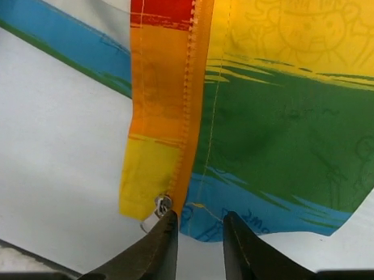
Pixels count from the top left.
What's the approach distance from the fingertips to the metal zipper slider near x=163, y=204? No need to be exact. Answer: 2 centimeters
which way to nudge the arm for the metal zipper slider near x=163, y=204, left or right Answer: left
